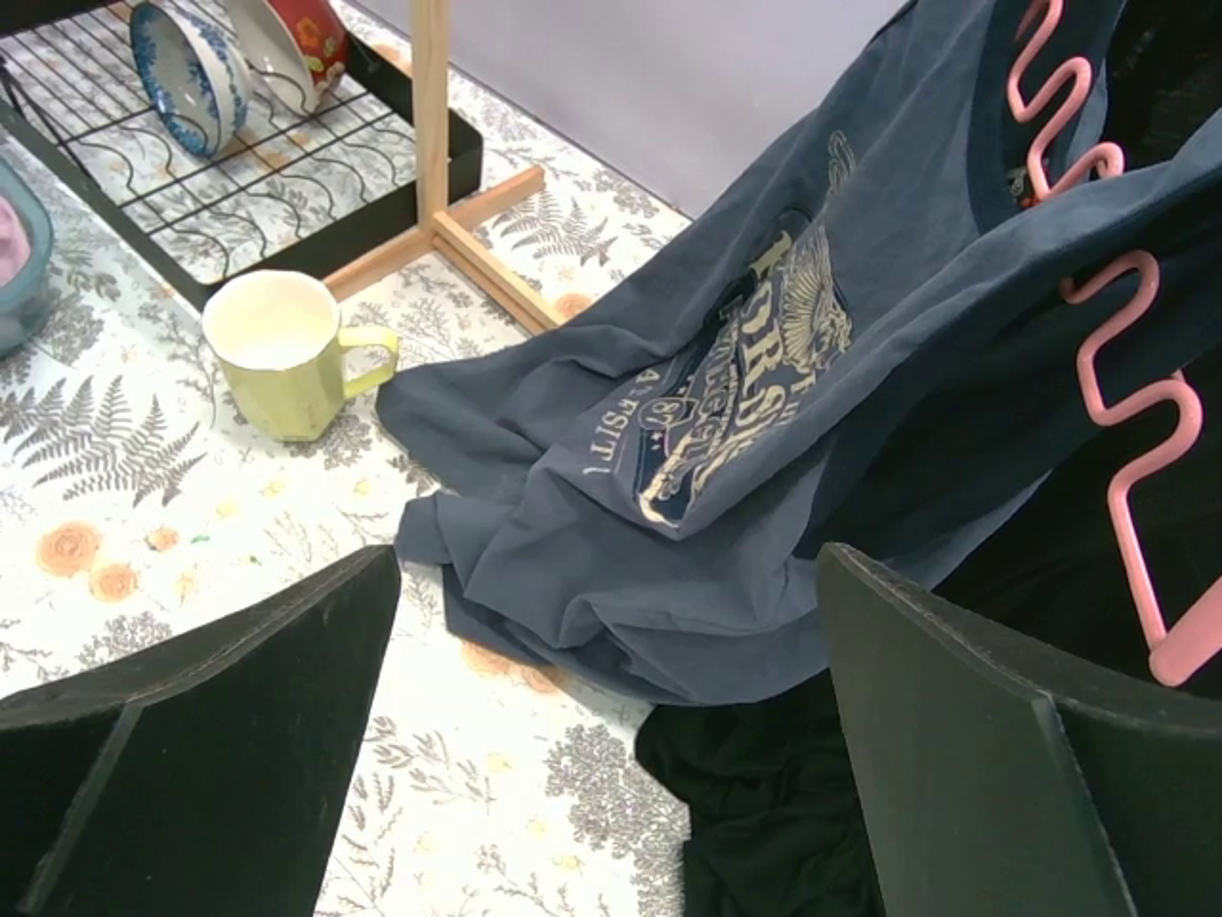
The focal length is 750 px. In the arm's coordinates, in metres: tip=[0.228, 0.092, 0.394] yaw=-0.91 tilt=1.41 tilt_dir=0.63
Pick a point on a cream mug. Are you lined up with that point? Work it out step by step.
Cream mug: at (273, 333)
Spot straight below the gripper: (497, 800)
Gap right in the picture ≈ -0.174 m
Gap up in the picture ≈ 0.267 m
Picture right, in the arm's axes = (cos(yaw), sin(yaw)) = (cos(-0.91), sin(-0.91)) = (0.614, -0.790)
Picture up, in the arm's axes = (-sin(yaw), cos(yaw)) = (0.790, 0.614)
Move = gap right * picture right + gap up * picture up = -0.174 * (0.614, -0.790) + 0.267 * (0.790, 0.614) = (0.104, 0.301) m
Goal = tip + move = (0.228, 0.092) + (0.104, 0.301) = (0.332, 0.393) m
Length of the move = sqrt(0.104^2 + 0.301^2) = 0.318 m
Lined up (within 0.02 m)? 0.318 >= 0.02, so no
